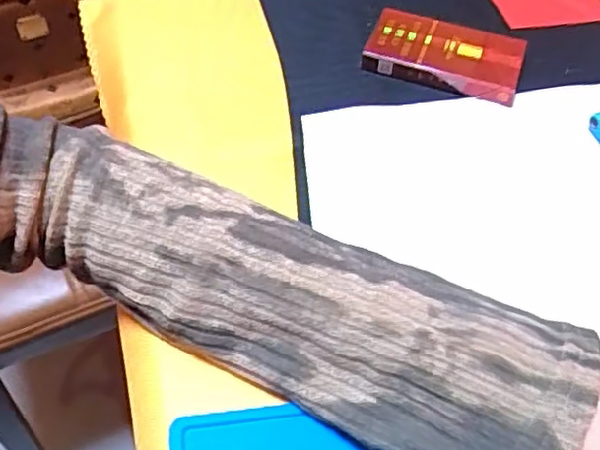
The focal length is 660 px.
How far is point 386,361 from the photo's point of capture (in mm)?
262

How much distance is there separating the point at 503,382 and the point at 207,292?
0.13 metres

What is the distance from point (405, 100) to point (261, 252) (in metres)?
0.19

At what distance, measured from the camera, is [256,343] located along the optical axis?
0.29 metres

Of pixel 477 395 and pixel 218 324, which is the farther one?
pixel 218 324

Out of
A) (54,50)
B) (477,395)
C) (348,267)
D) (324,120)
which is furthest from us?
(54,50)

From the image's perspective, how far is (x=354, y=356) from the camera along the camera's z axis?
267mm

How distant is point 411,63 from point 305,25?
0.10 metres

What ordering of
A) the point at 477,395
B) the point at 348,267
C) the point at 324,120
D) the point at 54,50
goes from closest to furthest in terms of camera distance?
the point at 477,395 < the point at 348,267 < the point at 324,120 < the point at 54,50

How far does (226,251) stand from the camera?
28.3cm

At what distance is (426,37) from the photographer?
0.44 meters

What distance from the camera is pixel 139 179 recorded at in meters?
0.30

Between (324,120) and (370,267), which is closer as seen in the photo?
(370,267)

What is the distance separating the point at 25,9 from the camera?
60.8 cm

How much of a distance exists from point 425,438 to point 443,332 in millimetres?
42

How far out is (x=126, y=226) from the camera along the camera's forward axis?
29.1cm

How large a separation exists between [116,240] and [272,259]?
0.231ft

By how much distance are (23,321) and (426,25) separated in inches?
19.23

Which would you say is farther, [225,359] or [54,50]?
[54,50]

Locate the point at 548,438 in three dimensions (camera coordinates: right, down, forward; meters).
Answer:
(0.092, 0.079, 0.239)

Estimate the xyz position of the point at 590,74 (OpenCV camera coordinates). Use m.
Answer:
(0.196, -0.102, 0.441)

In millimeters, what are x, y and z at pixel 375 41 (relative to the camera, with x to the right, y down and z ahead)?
(51, -122, 441)

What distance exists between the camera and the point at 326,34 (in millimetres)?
478
